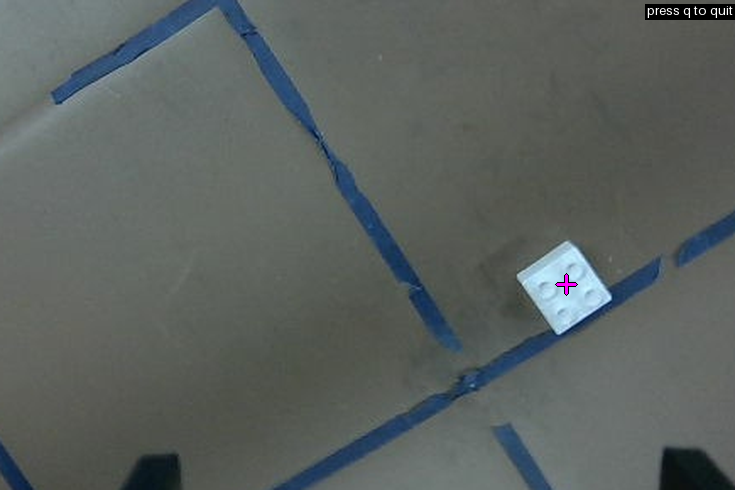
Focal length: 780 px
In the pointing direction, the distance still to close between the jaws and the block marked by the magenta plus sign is 0.218 metres.
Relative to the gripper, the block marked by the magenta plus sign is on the right.
